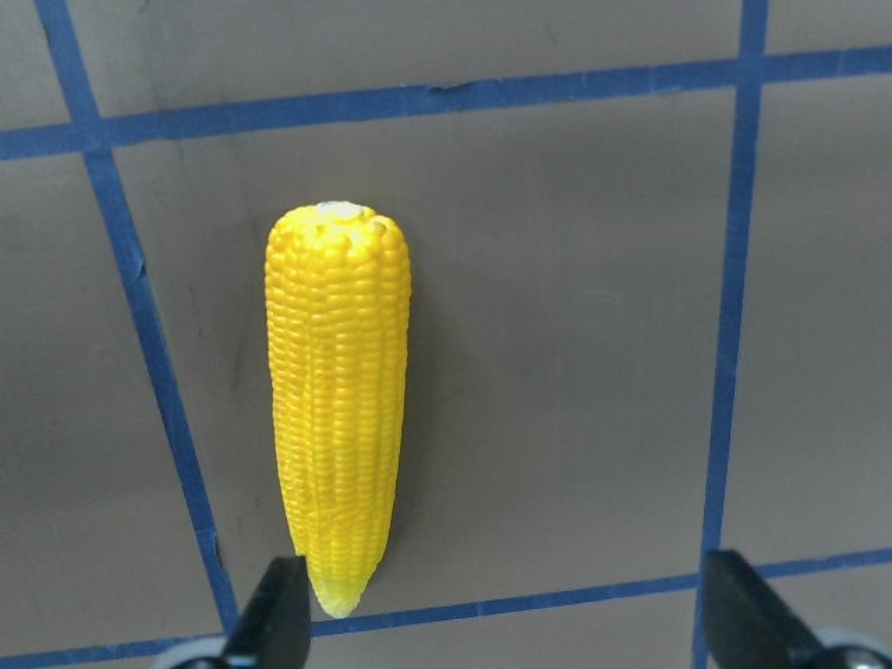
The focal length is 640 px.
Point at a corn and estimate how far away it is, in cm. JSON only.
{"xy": [339, 285], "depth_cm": 20.7}
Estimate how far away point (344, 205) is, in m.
0.219
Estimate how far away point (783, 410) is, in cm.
29.2
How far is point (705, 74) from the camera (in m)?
0.235
